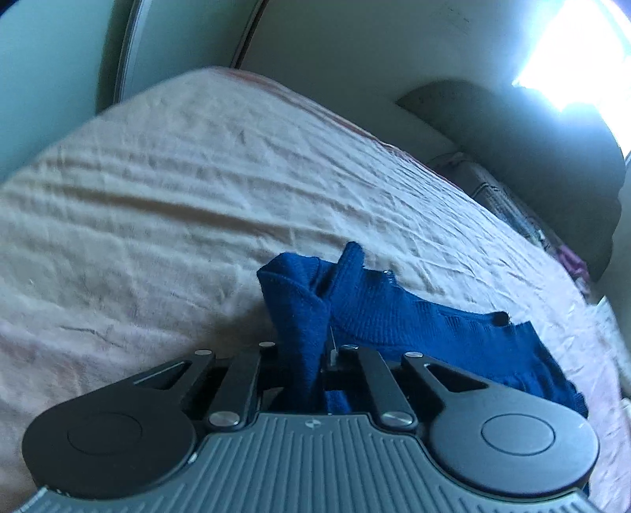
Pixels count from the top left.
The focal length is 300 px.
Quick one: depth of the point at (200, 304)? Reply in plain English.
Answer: The point at (200, 304) lies at roughly 6.2 in from the camera.
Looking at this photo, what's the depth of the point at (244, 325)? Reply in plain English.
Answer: Relative to the camera, the point at (244, 325) sits at a depth of 6.4 in.
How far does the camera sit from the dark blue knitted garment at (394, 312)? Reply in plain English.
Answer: The dark blue knitted garment at (394, 312) has a depth from the camera of 7.8 in.
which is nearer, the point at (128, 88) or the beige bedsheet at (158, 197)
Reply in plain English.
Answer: The point at (128, 88) and the beige bedsheet at (158, 197) differ in depth, and the closer of them is the beige bedsheet at (158, 197).
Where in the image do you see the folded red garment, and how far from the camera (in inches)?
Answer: I can't tell, because I don't see any folded red garment.
